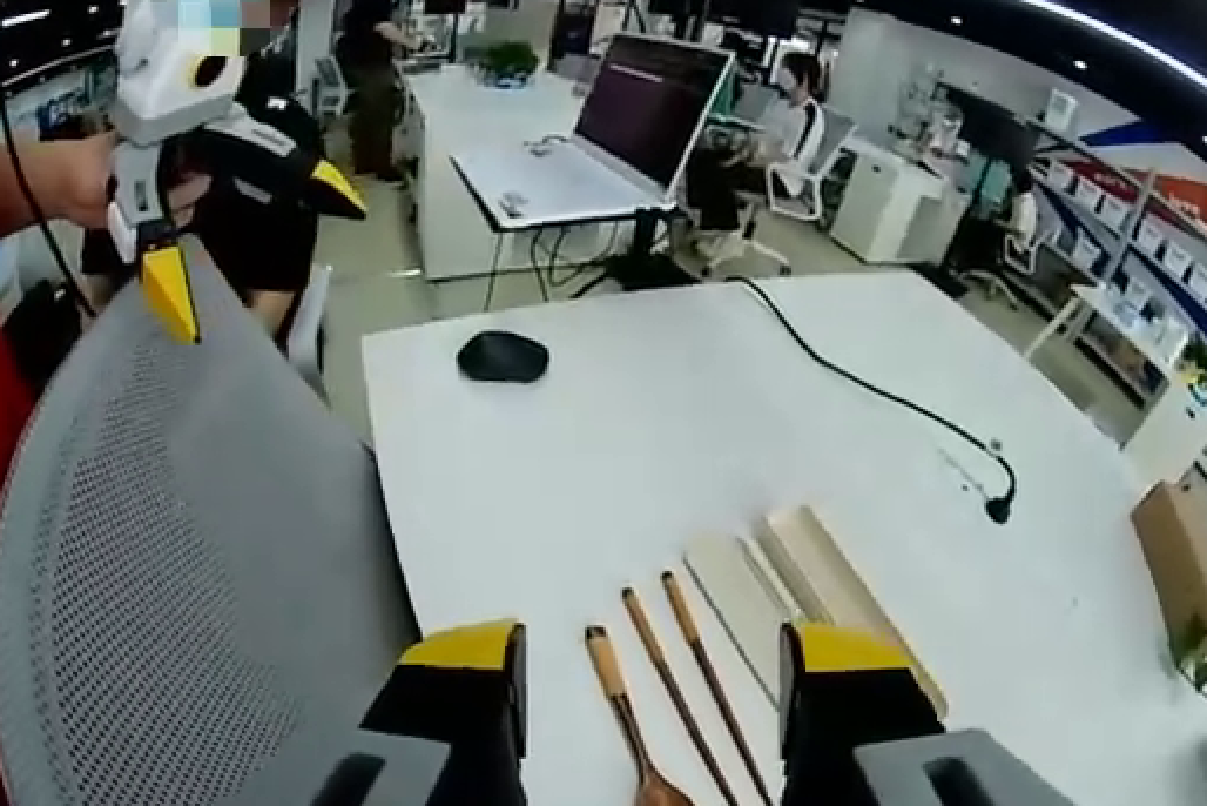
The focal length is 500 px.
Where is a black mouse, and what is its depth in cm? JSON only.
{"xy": [501, 356], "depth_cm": 51.3}
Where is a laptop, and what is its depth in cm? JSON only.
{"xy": [621, 163], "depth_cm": 74.9}
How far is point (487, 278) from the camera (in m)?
2.220
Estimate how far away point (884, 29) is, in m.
4.294
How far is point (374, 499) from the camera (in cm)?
40.4
